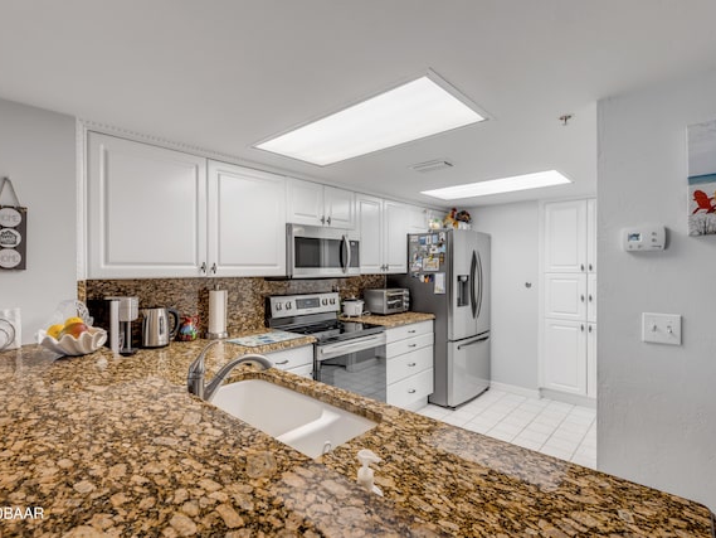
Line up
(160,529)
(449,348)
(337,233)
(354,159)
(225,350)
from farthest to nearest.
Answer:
(449,348), (337,233), (354,159), (225,350), (160,529)

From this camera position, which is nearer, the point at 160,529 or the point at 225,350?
the point at 160,529

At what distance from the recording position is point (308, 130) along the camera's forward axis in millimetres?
2267

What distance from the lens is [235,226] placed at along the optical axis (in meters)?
2.52

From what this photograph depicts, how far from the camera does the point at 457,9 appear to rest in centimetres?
112

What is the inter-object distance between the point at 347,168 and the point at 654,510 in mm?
2487

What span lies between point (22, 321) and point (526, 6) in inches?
93.9

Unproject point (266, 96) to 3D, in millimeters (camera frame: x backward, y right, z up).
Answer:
(-1653, -415, 773)

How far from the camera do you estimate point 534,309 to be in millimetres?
4205

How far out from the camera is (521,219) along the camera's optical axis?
4.28 metres

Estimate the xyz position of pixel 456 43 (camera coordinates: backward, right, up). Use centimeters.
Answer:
(-128, 33, 77)

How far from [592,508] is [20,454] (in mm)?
1128

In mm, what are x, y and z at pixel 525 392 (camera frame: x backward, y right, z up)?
(-4221, 1858, -1375)

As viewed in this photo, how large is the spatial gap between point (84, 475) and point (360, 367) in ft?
7.62

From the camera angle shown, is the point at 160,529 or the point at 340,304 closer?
the point at 160,529

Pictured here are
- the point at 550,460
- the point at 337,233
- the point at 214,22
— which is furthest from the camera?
the point at 337,233

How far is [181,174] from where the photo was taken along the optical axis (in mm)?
2254

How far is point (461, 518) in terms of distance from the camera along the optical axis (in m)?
0.61

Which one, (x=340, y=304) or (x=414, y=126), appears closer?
(x=414, y=126)

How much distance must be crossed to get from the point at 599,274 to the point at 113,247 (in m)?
2.45

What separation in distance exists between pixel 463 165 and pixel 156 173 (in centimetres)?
204

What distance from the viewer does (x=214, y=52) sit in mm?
1308

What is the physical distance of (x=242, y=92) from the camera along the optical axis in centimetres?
161
